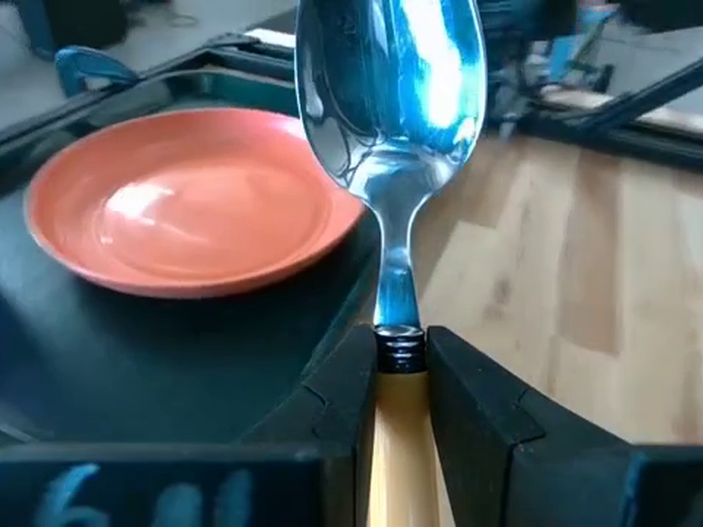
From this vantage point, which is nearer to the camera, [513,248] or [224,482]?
[224,482]

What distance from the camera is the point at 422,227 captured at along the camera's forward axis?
1.318 ft

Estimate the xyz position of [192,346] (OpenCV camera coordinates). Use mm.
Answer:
(-97, 51, 293)

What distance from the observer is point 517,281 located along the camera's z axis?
0.355 m

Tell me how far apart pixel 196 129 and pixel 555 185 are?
355 millimetres

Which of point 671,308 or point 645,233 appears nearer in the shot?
point 671,308

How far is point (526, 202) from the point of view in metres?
0.442

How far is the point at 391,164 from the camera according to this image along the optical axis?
0.398 ft

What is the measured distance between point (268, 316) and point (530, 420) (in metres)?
0.263

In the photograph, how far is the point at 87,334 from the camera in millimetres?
296

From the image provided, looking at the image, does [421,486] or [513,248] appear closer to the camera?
[421,486]

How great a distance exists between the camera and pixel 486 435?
66 mm

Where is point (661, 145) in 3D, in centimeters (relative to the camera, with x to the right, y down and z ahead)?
(34.4, -13.1, 51.4)

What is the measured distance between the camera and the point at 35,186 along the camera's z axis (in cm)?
35.0

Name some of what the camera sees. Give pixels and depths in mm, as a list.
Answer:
- spoon (388, 88): 123 mm

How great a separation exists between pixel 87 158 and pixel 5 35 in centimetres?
400.1

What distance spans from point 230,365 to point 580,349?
224mm

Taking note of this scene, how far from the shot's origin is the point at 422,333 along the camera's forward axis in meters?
0.099
